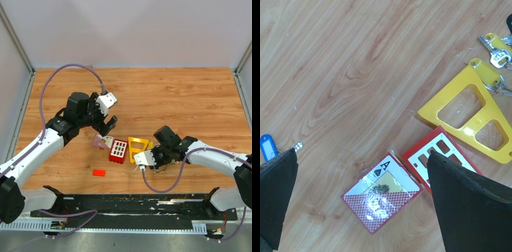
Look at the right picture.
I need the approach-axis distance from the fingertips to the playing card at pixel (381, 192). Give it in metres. 0.040 metres.
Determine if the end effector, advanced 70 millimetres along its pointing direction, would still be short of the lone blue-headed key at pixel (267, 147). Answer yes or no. Yes.
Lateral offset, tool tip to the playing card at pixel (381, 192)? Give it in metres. Right by 0.024 metres.
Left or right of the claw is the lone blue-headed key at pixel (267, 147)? Left.
